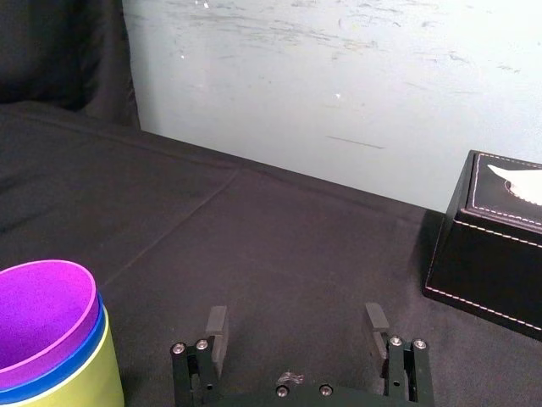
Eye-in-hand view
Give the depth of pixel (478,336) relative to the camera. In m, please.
0.266 meters
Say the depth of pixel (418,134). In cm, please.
62.8 centimeters
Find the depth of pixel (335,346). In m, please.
0.256 meters
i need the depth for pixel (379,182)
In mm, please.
713 millimeters
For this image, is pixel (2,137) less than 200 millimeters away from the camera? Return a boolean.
False
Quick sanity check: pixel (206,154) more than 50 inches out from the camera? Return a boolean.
False
